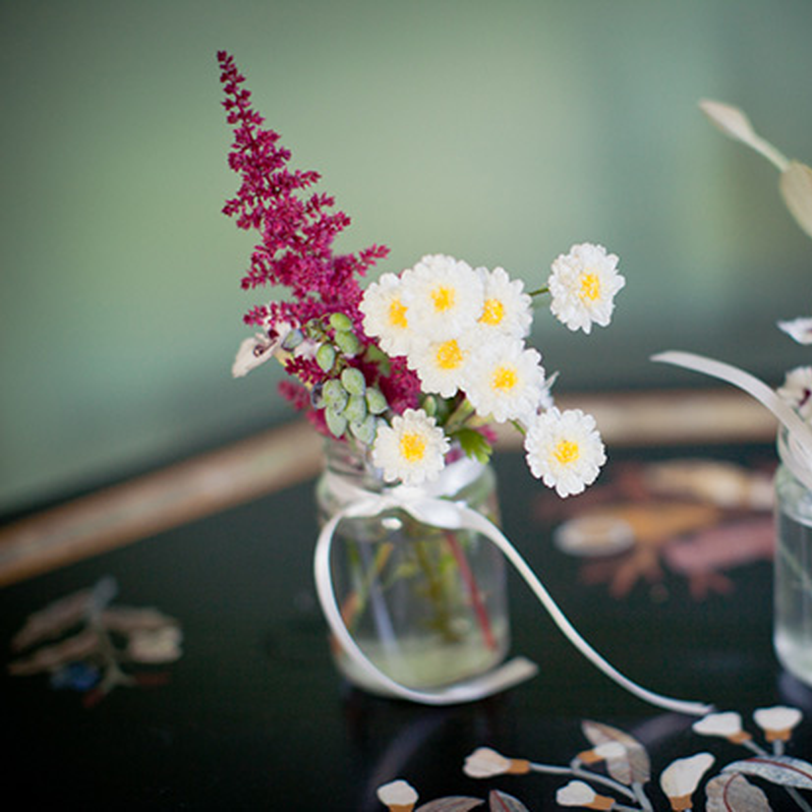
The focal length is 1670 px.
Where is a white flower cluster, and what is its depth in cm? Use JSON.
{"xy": [486, 358], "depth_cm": 50.9}
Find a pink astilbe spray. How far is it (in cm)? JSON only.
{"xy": [299, 252], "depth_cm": 52.3}
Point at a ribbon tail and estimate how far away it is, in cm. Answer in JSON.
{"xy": [571, 628], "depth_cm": 57.6}
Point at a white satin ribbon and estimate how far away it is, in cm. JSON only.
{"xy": [478, 523], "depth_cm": 56.3}
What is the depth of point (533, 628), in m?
0.632
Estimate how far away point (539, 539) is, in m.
0.693
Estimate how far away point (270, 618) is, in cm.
64.7
